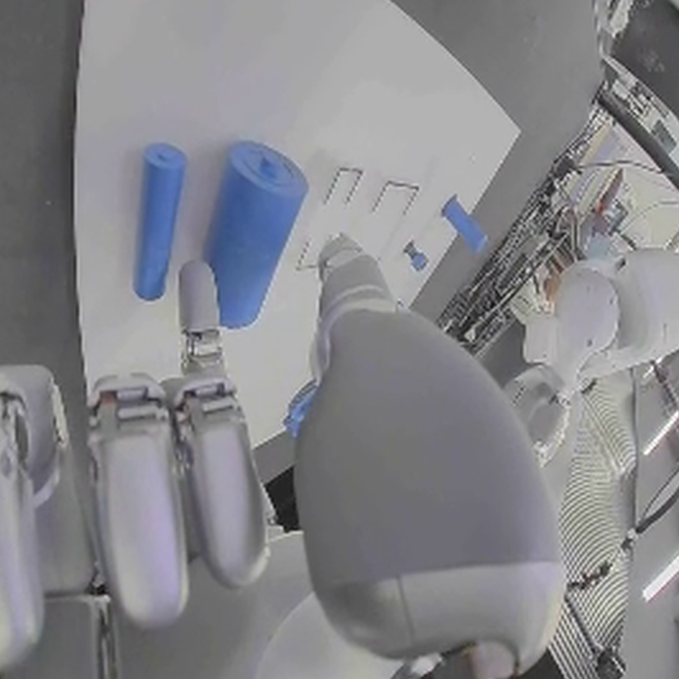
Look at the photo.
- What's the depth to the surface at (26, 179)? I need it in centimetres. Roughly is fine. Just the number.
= 8
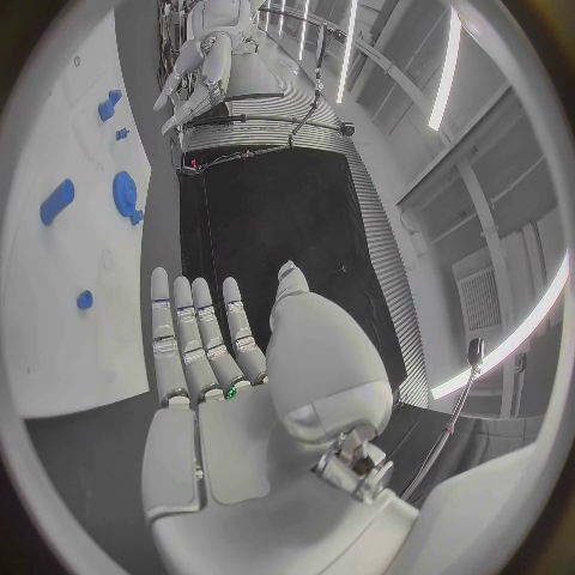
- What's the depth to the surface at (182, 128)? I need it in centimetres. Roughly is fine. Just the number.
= 61
